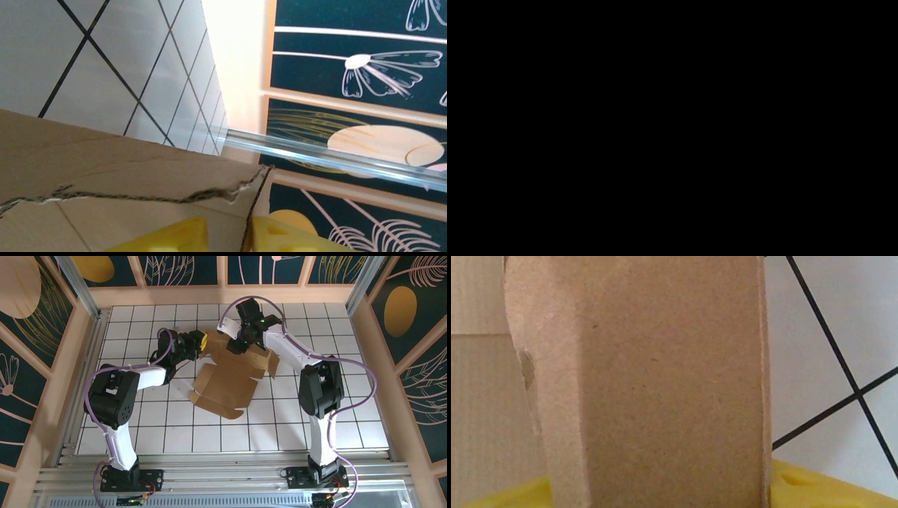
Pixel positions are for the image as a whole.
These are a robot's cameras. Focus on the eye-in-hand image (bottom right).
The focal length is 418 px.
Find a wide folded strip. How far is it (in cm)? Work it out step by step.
Location: (633, 282)
Edge pixels: (511, 331), (766, 317)
Apparent span = √((766 − 511)² + (331 − 317)²) = 255 px
Physical span ≈ 4.1 cm
Depth = focal length × physical span / apparent span = 418 × 4.1 / 255 = 6.7 cm
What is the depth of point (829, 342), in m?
0.248
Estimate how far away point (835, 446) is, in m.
0.240
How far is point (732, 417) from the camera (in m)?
0.067
